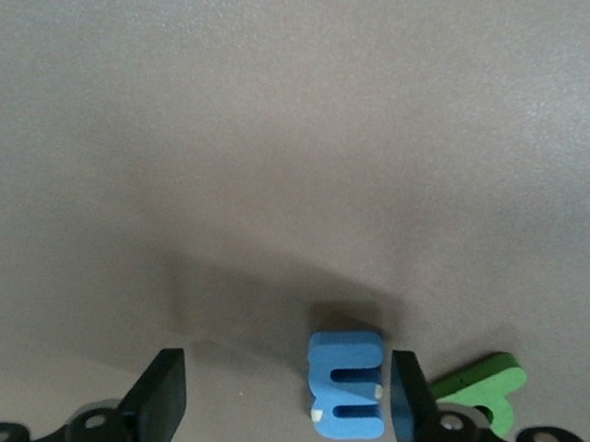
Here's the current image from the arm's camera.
Tell me how far into the scene the point at (x=170, y=155) sits, measured from the camera. In mm, please. Number only. 146
Is the point at (x=178, y=112) less than 250 millimetres out from the lens? (yes/no) yes
Looking at this photo, what's the depth of the point at (x=114, y=250), in mm? Number only. 157
